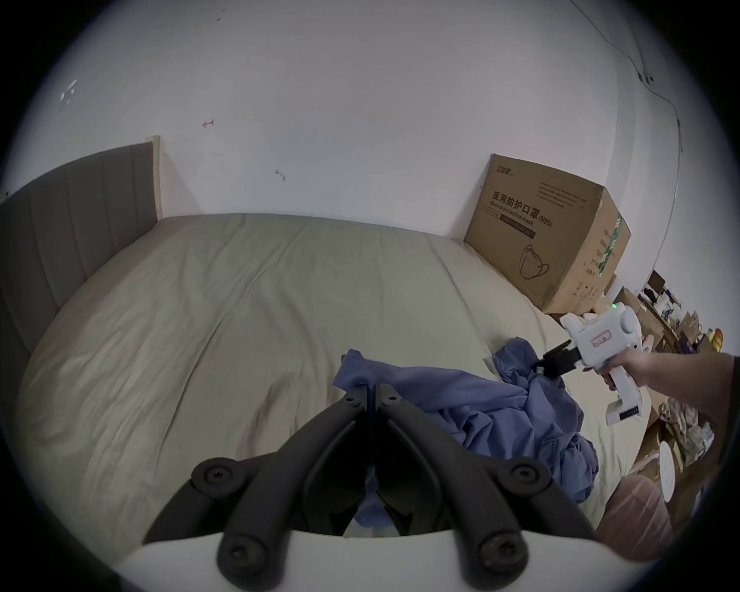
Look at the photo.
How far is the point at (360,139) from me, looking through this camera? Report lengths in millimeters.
715 mm

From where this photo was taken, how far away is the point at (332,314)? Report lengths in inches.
15.3 in

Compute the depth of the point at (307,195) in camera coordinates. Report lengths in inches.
31.8 in

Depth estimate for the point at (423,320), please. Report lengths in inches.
16.9 in

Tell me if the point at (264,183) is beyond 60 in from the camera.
No

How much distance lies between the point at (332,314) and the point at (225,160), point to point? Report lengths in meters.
0.797 m

